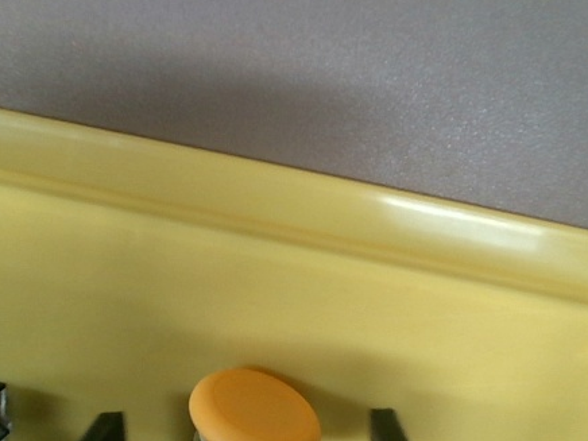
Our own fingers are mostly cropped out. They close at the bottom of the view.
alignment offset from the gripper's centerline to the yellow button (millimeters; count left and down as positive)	-4, -12
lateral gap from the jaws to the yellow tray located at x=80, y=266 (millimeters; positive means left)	52
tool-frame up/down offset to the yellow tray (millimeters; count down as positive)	-52
